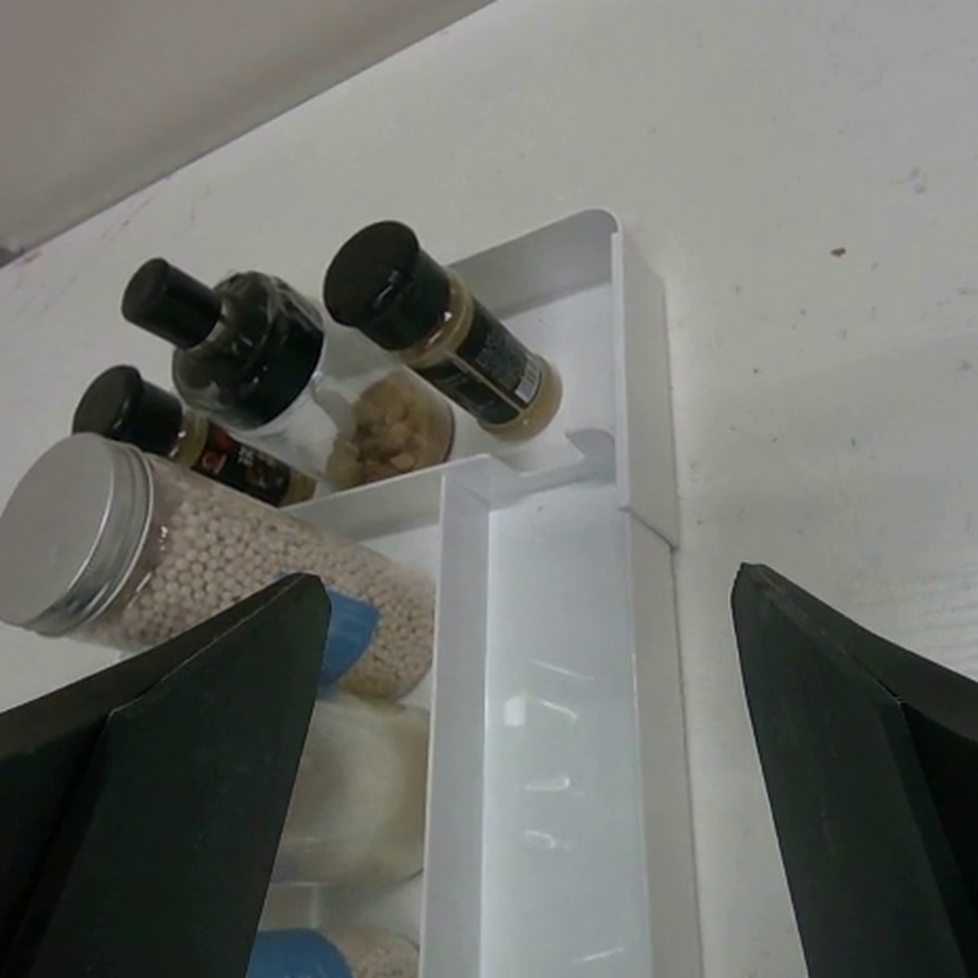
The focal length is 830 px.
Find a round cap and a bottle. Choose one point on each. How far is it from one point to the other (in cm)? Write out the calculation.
Round cap: pixel (70, 536), depth ≈ 22.4 cm
Bottle: pixel (387, 286), depth ≈ 27.4 cm
Difference across the image ≈ 11.1 cm
Depth difference = 27.4 - 22.4 = 5.0 cm
Distance = sqrt(difference across the image^2 + depth difference^2) = sqrt(11.1^2 + 5.0^2) = 12.2 cm
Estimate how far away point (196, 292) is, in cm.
28.5
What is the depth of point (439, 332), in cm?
29.6
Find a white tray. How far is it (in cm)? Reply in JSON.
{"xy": [559, 815], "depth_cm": 28.5}
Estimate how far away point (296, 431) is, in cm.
31.6
